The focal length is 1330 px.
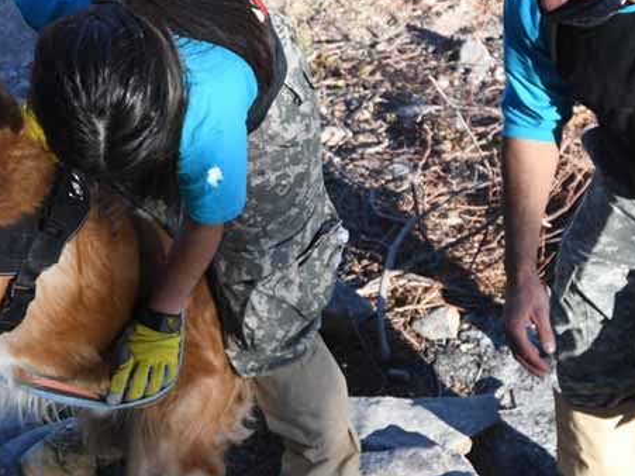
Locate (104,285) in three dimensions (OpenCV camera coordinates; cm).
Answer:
(-60, 13, 371)

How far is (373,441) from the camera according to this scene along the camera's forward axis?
14.7 ft

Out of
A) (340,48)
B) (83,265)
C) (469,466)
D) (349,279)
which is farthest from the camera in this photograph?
(340,48)

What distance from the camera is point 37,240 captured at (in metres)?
3.42

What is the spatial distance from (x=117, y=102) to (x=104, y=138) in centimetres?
9

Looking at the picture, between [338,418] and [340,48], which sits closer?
[338,418]

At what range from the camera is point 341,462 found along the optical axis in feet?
12.9

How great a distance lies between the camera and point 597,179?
11.9ft

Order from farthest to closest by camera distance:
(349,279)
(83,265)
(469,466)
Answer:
1. (349,279)
2. (469,466)
3. (83,265)

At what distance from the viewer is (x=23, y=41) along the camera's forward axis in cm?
628

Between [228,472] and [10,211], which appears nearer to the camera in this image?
[10,211]

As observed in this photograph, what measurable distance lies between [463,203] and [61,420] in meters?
2.02

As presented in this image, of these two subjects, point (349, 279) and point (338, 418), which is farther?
point (349, 279)

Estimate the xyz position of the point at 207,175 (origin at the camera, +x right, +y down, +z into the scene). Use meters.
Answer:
(-0.24, -0.14, 2.93)

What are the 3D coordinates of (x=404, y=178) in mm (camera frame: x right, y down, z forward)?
(372, -257, 5702)

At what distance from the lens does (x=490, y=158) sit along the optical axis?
224 inches

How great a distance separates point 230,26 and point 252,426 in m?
1.95

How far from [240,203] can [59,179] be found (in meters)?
0.65

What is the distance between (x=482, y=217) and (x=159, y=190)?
2.52 m

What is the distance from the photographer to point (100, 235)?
3.69m

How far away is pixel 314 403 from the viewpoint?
3.76 m

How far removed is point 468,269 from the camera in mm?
5374

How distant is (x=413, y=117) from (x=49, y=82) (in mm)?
3431
